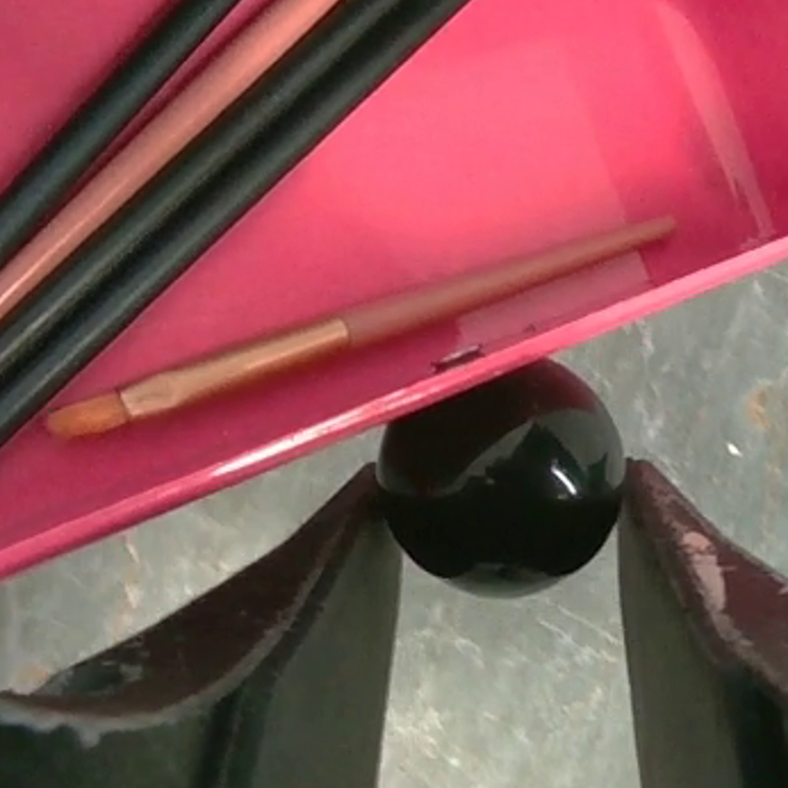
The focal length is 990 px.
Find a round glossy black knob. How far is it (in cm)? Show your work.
Location: (499, 465)
Opposite edges: (395, 535), (620, 440)
Size in pixels = sqrt((620 - 395)^2 + (535 - 440)^2) = 244 px
Real size ≈ 3.3 cm
Distance = focal length * real size / size in pixels = 990 * 3.3 / 244 = 13.4 cm
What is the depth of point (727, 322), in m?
0.37
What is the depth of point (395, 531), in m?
0.13
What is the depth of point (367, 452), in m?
0.28
